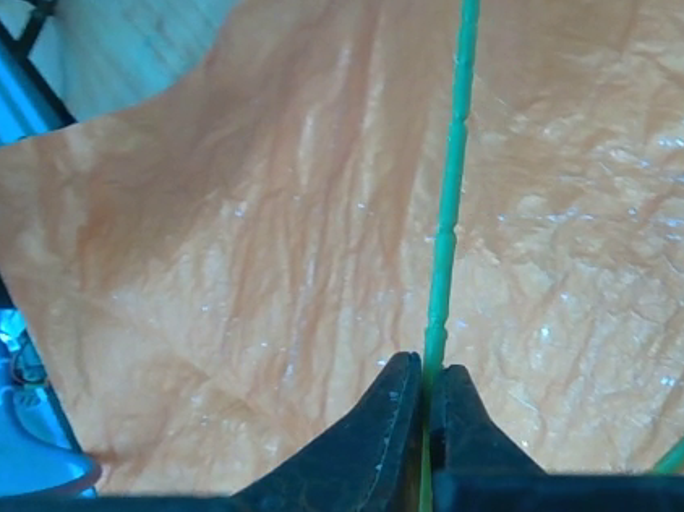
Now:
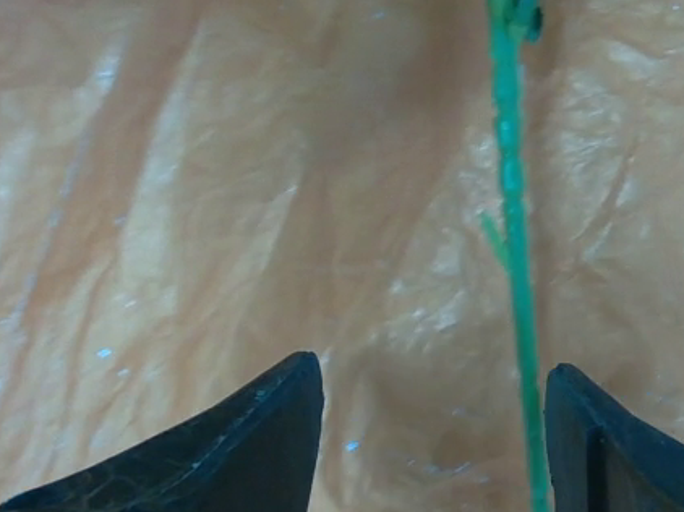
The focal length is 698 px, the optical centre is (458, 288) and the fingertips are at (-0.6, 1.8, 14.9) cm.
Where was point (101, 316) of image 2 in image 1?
[357, 184]
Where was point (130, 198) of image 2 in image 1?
[364, 110]
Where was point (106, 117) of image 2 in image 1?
[349, 76]
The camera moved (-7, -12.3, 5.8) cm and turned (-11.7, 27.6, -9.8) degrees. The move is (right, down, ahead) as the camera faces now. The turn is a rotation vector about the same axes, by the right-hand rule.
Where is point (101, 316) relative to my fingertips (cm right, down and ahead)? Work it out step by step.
Match in image 1: (357, 184)
Lens distortion: small
With the camera's turn undone = (357, 184) rotated by (11.7, -27.6, 9.8) degrees = (-24, -67)
Parallax in y = -67 - 316 = -383 px
Pixels from centre = -67 - 288 = -355 px
Depth = (focal length * move down - pixels from centre * move ahead) / parallax = (698 * (-12.3) - (-355) * 5.8) / (-383) = (-8585.4 - (-2059)) / (-383) = -6526.4 / (-383) = 17.0 cm
Right of the camera = (x - centre x) * depth / focal length = (101 - 458) * 17.0 / 698 = -8.7 cm
Down from the camera = (y - centre y) * depth / focal length = (316 - 288) * 17.0 / 698 = 0.7 cm
Offset = (right, down, depth) - fingertips = (-8.7, 0.7, 17.0) - (-0.6, 1.8, 14.9) = (-8.1, -1.1, 2.1) cm
Would the fingertips close on that exact spot? no
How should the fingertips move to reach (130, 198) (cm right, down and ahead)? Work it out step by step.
Match in image 1: (364, 110)
Lens distortion: small
With the camera's turn undone = (364, 110) rotated by (11.7, -27.6, 9.8) degrees = (-3, -165)
Parallax in y = -165 - 198 = -363 px
Pixels from centre = -165 - 288 = -453 px
Depth = (focal length * move down - pixels from centre * move ahead) / parallax = (698 * (-12.3) - (-453) * 5.8) / (-363) = (-8585.4 - (-2627.4)) / (-363) = -5958 / (-363) = 16.4 cm
Right of the camera = (x - centre x) * depth / focal length = (130 - 458) * 16.4 / 698 = -7.7 cm
Down from the camera = (y - centre y) * depth / focal length = (198 - 288) * 16.4 / 698 = -2.1 cm
Offset = (right, down, depth) - fingertips = (-7.7, -2.1, 16.4) - (-0.6, 1.8, 14.9) = (-7.1, -3.9, 1.5) cm
Would the fingertips close on that exact spot? no
